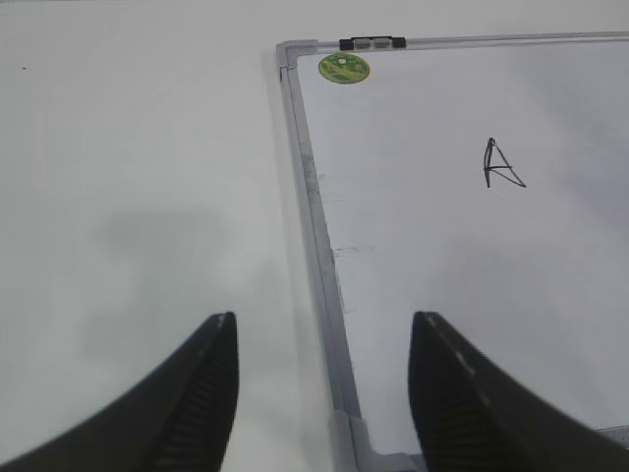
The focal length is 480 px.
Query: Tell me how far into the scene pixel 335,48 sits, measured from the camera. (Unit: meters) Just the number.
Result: 0.544
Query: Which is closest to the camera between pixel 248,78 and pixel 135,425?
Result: pixel 135,425
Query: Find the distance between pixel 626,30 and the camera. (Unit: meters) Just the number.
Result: 0.598
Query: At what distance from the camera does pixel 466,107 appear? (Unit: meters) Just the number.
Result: 0.490
